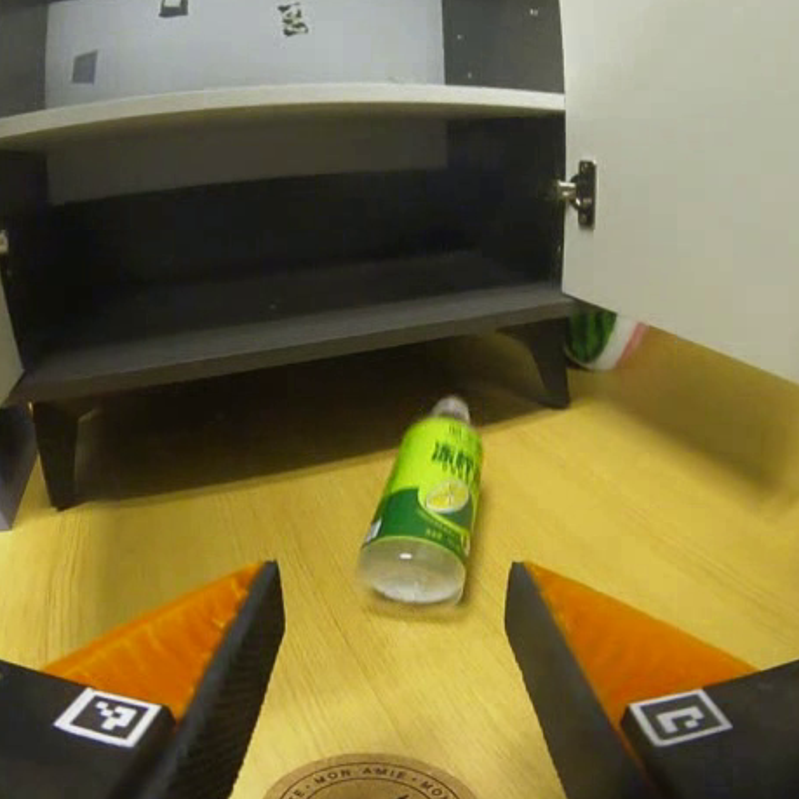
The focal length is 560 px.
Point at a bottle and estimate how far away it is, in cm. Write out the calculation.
Pixel: (425, 502)
Endpoints: (381, 493), (479, 509)
Size in the image = √((479 − 381)² + (509 − 493)²) = 99 px
Physical size ≈ 5.8 cm
Depth = focal length × physical size / size in the image = 560 × 5.8 / 99 = 32.8 cm
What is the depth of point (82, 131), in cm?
34.0
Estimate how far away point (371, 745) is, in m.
0.193
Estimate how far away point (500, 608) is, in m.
0.284
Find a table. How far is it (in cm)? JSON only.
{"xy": [765, 484], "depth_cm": 37.5}
